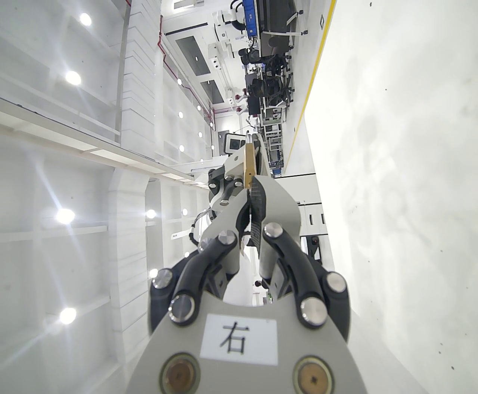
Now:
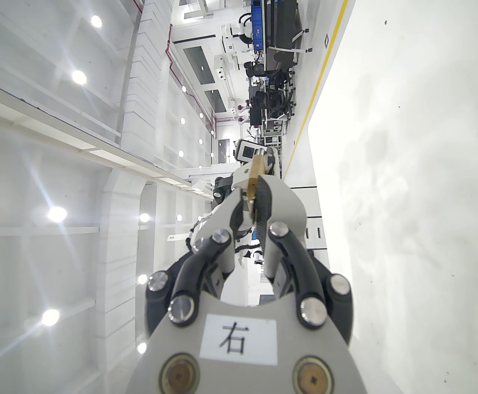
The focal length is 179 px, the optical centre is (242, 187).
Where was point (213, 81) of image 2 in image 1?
[208, 71]
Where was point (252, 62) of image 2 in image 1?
[247, 49]
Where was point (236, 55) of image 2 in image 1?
[230, 43]
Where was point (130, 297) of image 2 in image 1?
[142, 291]
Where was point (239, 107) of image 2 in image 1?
[237, 97]
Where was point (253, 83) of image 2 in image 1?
[249, 71]
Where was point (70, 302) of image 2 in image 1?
[85, 299]
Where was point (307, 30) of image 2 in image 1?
[301, 12]
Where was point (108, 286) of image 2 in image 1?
[120, 282]
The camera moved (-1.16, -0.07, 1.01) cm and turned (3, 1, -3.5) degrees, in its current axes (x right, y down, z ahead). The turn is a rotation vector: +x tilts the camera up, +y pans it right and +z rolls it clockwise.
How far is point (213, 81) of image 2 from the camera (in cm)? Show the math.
Match in image 1: (208, 71)
Lens distortion: small
Without the rotation = (208, 71) rotated by (-3, -1, 3.5) degrees = (213, 82)
Parallax in y = 82 - 81 = 1 px, too small to triangulate
Depth by eye ≈ 622.6 cm
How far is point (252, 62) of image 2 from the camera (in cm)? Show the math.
Match in image 1: (247, 49)
Lens distortion: too large to triangulate
Depth by eye ≈ 386.0 cm
